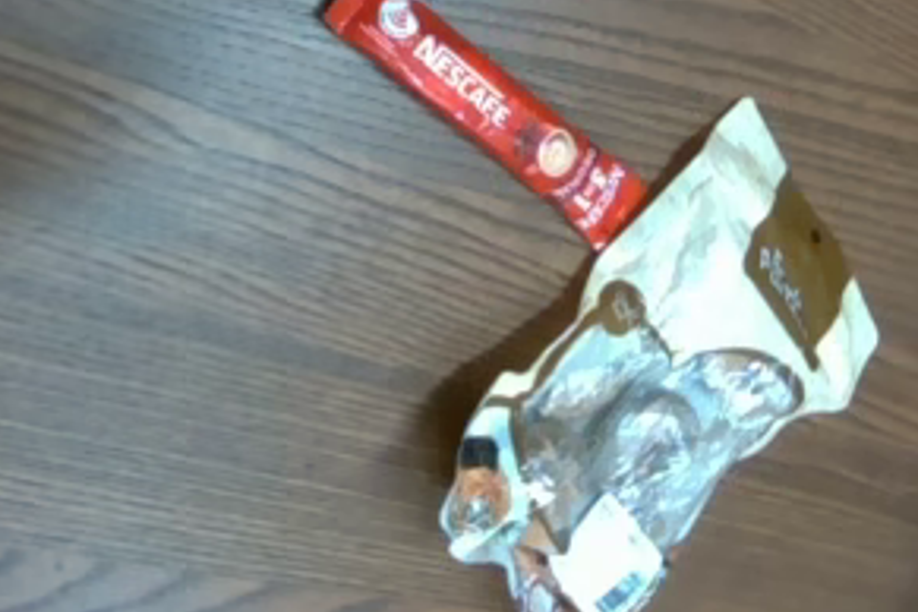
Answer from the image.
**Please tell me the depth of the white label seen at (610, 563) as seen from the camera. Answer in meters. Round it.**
~0.42 m

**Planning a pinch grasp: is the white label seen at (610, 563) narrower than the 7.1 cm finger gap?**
Yes

